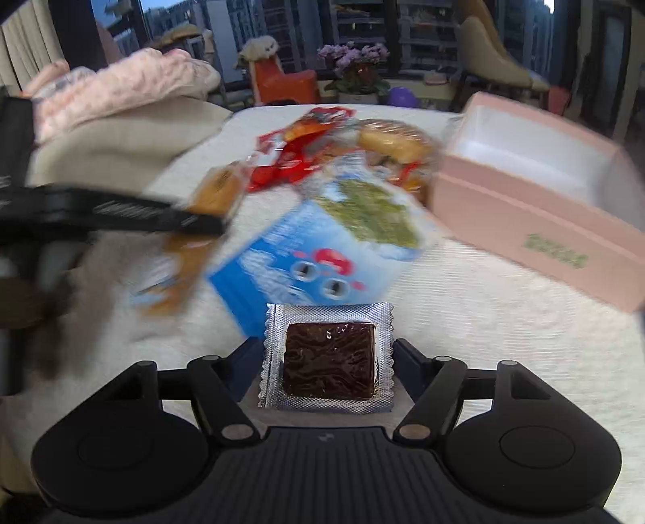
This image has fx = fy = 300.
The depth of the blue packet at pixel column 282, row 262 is 7 inches.
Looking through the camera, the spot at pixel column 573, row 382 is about 5 inches away.
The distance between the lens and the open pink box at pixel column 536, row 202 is 6 inches.
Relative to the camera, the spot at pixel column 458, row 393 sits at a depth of 3 inches.
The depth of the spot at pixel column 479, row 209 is 7 inches.
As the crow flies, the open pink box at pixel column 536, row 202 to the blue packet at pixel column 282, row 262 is 7 inches.
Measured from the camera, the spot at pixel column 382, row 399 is 5 inches away.
